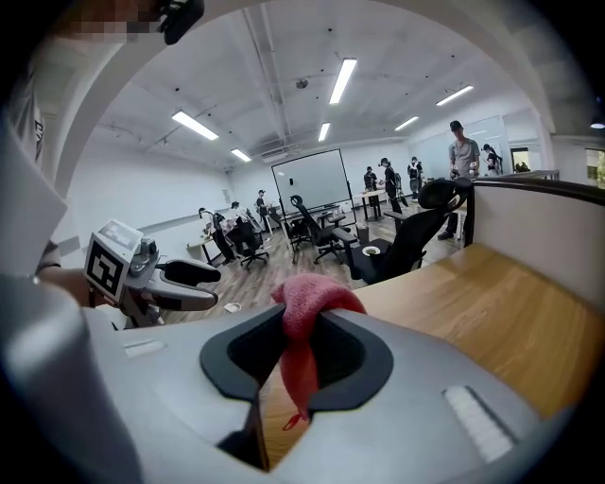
depth of the spot at column 418, row 229
around 0.57 meters
What depth would a depth sensor at the camera report for the spot at column 365, row 248?
around 1.28 meters
How far are the spot at column 365, row 248 and the spot at column 406, row 182 from each other?
around 5.89 meters
If I'm looking through this camera, how far away is the spot at column 198, row 194?
around 3.70 meters
Tell me the distance from the camera to the spot at column 379, row 149.
around 4.78 meters
For the log: distance between the spot at column 418, row 229 and the spot at column 212, row 187?
around 5.61 meters
